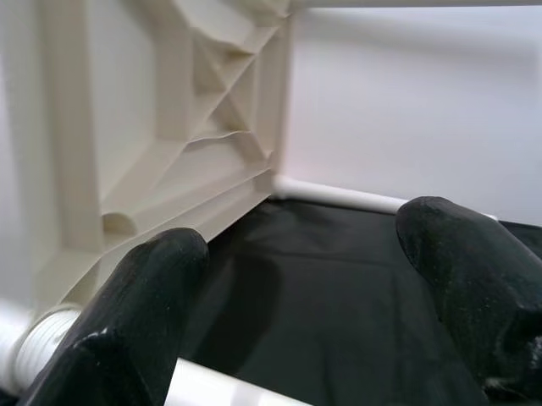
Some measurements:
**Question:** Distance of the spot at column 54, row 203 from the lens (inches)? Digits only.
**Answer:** 7.6

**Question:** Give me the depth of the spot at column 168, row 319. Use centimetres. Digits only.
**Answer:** 7.3

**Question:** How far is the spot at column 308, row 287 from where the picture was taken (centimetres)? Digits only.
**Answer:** 36.6

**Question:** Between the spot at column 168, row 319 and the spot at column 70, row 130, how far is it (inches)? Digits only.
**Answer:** 6.3

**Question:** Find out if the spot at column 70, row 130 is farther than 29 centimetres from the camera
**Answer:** No

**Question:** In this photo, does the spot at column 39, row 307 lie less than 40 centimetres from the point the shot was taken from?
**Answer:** Yes

